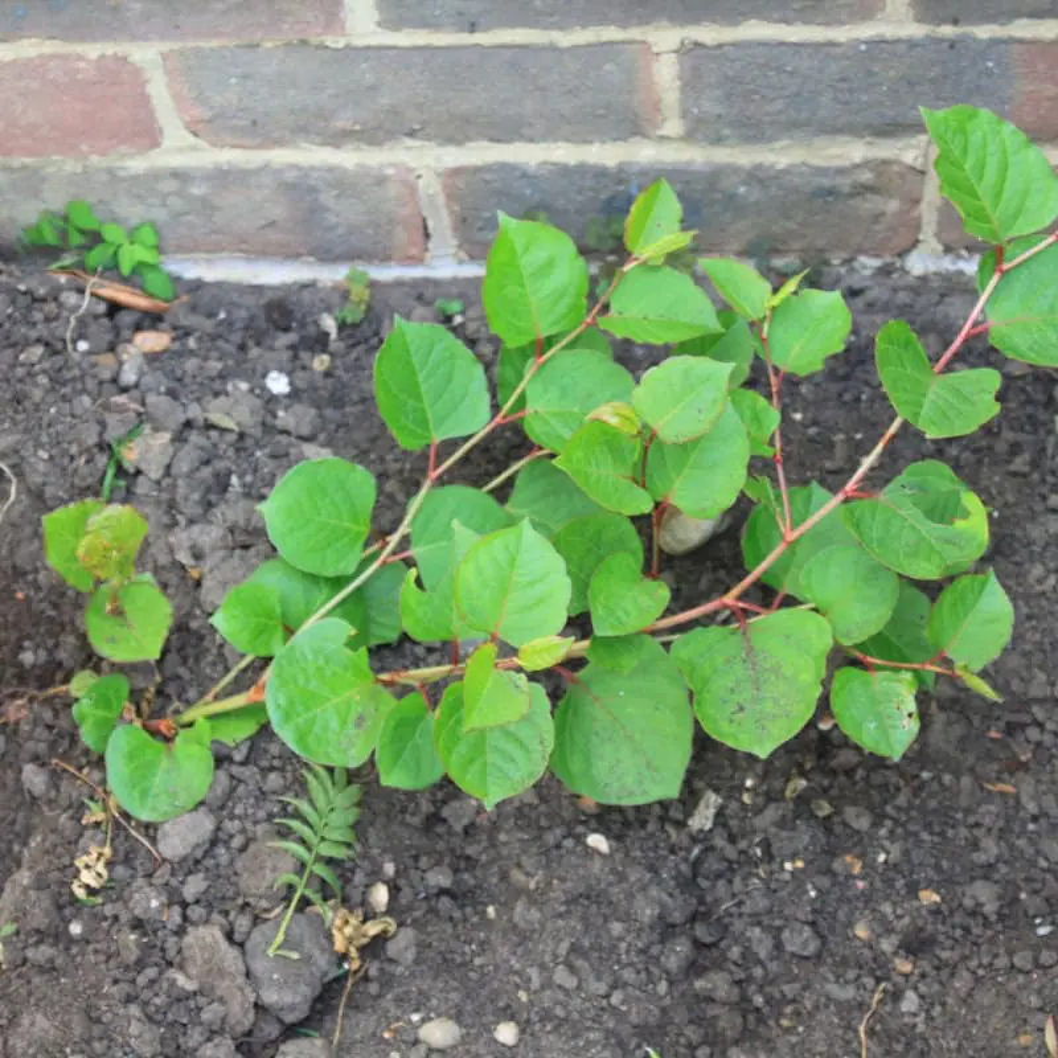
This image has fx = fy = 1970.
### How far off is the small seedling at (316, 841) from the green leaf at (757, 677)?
~0.190 m

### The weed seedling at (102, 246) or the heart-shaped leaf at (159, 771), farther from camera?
the weed seedling

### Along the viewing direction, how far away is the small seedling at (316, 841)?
Roughly 0.791 m.

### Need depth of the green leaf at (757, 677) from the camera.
Looks like 0.744 m.

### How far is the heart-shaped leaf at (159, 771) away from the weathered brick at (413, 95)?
The distance is about 0.317 m.

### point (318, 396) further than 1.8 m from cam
no

